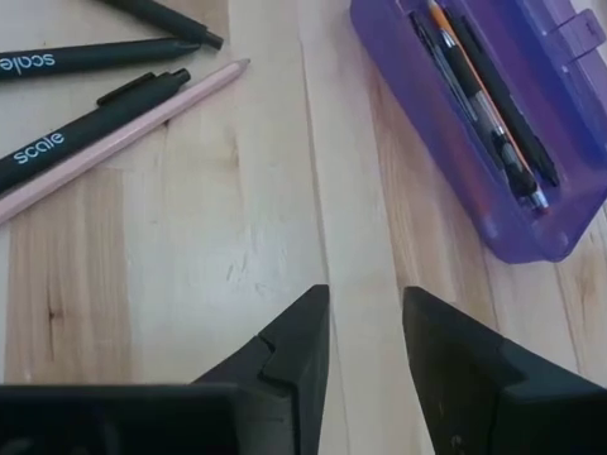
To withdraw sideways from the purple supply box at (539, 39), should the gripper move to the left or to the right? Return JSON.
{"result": "left"}
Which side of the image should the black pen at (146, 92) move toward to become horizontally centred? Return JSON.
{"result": "right"}
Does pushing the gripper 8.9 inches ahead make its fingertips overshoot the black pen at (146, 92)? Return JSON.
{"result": true}
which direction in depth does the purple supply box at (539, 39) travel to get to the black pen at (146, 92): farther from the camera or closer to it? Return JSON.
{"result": "closer"}
